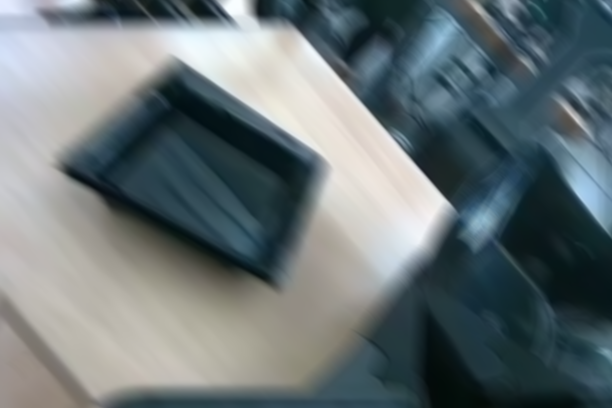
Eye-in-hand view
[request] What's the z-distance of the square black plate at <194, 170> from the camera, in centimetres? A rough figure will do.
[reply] About 14 centimeters from the camera.
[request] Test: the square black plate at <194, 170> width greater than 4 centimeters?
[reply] Yes
